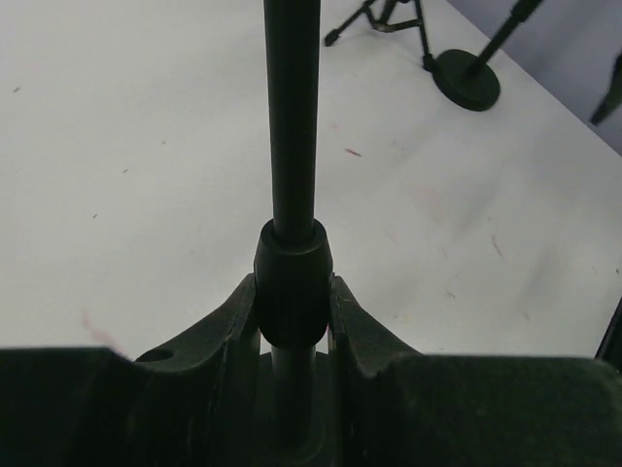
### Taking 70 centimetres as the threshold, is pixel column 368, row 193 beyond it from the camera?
No

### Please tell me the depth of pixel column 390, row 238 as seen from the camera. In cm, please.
Around 39.8 centimetres

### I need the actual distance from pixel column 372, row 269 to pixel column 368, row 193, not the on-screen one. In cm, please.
Around 9.0 centimetres

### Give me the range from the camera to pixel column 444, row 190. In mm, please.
Around 453 millimetres

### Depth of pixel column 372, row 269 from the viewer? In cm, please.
Around 37.6 centimetres

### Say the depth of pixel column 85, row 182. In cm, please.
Around 32.9 centimetres

